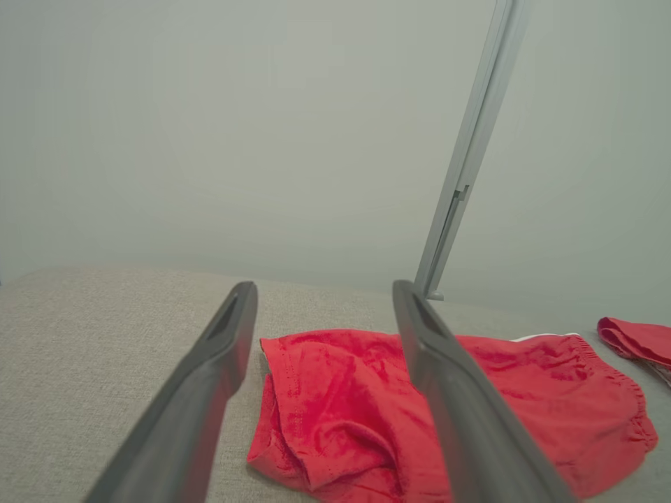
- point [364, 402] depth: 24.4 cm.
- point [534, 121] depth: 68.3 cm.
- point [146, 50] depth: 53.9 cm.
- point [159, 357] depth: 29.8 cm.
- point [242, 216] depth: 70.0 cm.
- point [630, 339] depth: 44.2 cm.
